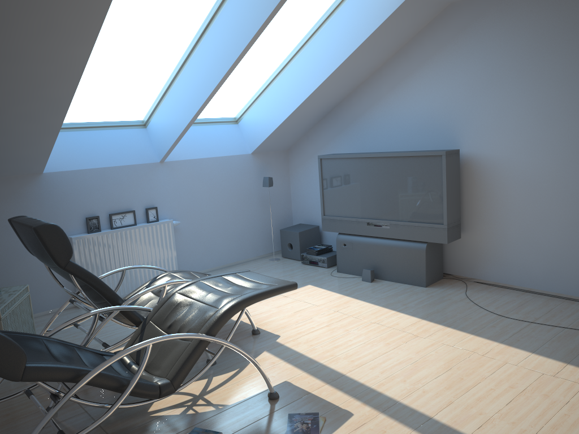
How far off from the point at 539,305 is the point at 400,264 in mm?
1453

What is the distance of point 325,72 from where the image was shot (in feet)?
18.7

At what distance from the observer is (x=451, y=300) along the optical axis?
194 inches

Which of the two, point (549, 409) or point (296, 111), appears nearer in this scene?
point (549, 409)

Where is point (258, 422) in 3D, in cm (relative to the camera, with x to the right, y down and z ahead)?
(-19, 125, 304)

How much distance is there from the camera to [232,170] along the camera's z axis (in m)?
6.79

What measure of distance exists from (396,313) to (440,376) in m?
1.26

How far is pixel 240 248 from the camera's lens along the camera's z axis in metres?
6.98

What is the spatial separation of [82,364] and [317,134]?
477 cm

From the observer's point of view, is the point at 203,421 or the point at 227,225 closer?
the point at 203,421

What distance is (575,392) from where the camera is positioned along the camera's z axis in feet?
10.3

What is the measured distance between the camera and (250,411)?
3.18 metres

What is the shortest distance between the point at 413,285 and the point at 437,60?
2438 mm

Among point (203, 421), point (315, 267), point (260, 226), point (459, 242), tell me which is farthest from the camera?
point (260, 226)

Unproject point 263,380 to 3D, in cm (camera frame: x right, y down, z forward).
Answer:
(-19, 116, 356)

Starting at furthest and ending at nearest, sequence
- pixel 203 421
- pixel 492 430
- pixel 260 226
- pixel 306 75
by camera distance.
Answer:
1. pixel 260 226
2. pixel 306 75
3. pixel 203 421
4. pixel 492 430

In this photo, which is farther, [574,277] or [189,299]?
[574,277]

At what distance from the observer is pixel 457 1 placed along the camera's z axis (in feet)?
16.7

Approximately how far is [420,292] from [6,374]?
3.97 m

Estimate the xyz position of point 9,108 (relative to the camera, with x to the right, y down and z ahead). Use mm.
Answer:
(-2253, -872, 4040)

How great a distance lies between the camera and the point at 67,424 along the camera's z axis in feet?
10.4

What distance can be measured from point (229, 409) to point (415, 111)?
391cm

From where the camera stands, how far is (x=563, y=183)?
4.61 m
